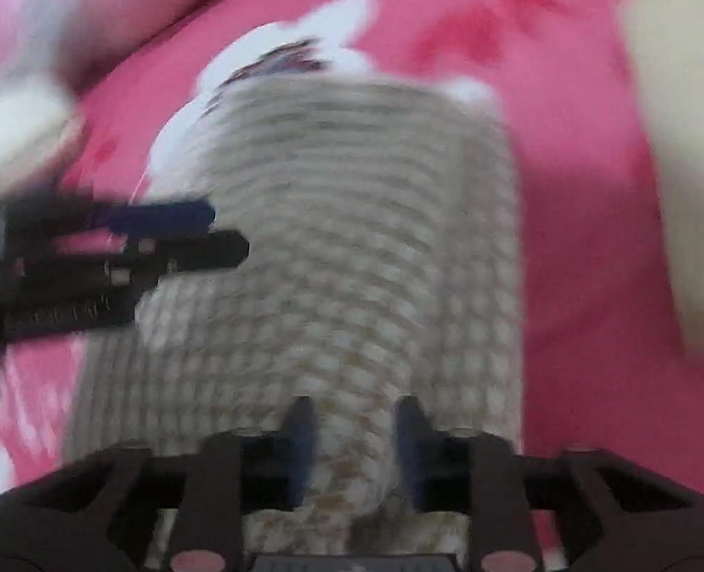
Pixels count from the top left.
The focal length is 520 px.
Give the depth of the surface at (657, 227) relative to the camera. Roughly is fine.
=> around 0.23 m
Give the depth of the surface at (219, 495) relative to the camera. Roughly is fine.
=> around 0.08 m
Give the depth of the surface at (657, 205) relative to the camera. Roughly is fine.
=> around 0.24 m
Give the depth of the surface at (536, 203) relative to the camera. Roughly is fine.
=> around 0.28 m
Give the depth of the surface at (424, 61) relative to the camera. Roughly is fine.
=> around 0.38 m
